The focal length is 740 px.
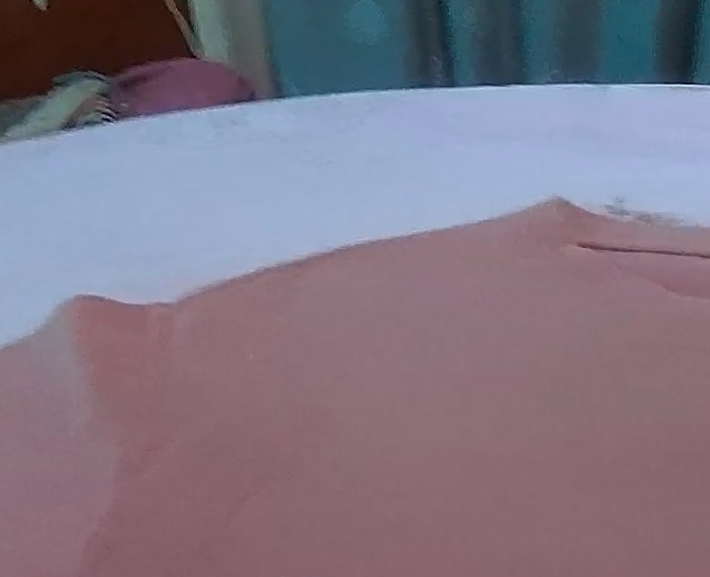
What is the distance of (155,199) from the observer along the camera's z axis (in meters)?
0.436

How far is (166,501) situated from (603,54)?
47.53 inches

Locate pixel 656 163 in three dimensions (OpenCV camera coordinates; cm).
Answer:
(16.4, -7.5, 38.5)

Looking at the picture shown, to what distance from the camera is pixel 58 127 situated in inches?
48.78

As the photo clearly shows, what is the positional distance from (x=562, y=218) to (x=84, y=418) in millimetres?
233

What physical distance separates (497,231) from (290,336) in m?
0.111

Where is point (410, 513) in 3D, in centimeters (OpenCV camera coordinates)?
(1.6, 7.0, 22.2)

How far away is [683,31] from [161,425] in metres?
1.178

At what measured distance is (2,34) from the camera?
4.589ft

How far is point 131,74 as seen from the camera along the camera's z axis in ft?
4.526

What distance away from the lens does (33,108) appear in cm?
131.0

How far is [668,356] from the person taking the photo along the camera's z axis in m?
0.259

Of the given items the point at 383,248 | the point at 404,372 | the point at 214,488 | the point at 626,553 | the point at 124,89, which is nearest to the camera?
the point at 626,553

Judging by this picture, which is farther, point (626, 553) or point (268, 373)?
point (268, 373)

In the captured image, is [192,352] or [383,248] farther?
[383,248]

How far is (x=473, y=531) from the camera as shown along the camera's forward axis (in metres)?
0.212

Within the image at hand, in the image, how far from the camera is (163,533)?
9.10 inches

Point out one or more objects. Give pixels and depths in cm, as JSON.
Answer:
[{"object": "pink sweater", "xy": [459, 430], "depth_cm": 24.7}, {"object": "white floral bedsheet", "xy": [311, 174], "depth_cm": 42.5}]
